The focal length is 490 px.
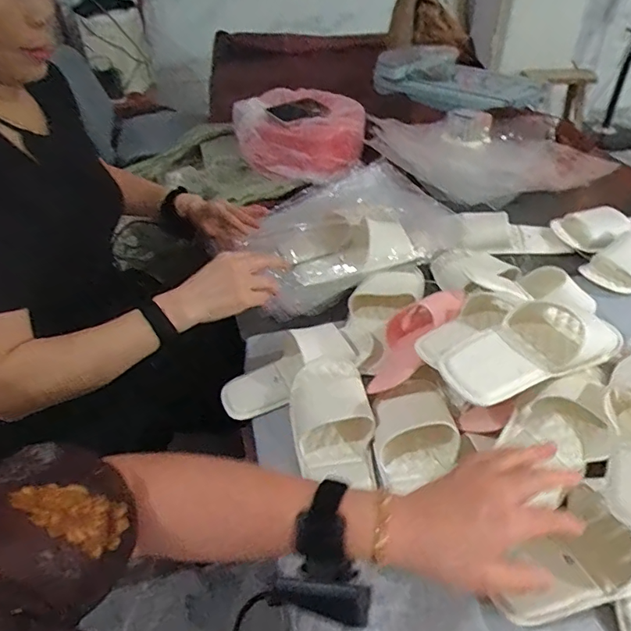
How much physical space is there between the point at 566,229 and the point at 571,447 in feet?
1.80

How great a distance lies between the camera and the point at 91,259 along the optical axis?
1.05 metres

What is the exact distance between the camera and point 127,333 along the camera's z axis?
0.61m

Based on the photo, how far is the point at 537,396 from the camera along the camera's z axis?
0.53 metres

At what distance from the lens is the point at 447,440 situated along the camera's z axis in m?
0.57

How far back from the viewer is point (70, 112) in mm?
807

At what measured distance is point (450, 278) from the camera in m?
0.86

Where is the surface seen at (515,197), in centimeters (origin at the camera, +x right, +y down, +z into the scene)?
(42.2, -24.7, 103.5)

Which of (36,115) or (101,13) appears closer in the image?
(36,115)

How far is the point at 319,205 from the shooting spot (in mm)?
1027

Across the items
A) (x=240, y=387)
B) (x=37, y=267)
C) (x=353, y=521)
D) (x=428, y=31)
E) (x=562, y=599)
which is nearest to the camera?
(x=353, y=521)

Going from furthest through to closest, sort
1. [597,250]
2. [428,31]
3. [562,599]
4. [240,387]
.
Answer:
[428,31], [597,250], [240,387], [562,599]

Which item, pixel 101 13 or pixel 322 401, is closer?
pixel 322 401

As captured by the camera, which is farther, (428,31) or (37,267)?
(428,31)

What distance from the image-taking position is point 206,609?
42.57 inches

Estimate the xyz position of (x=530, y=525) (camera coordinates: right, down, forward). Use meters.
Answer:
(0.154, 0.151, 0.353)

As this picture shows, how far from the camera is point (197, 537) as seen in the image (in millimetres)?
373

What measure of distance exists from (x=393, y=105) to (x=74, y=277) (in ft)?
3.65

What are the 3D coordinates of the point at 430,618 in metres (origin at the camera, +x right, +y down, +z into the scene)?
(0.109, 0.288, 0.467)

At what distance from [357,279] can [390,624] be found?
0.51m

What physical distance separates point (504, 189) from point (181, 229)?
0.68 meters

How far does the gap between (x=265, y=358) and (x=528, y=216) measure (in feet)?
2.27

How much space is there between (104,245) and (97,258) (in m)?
0.04
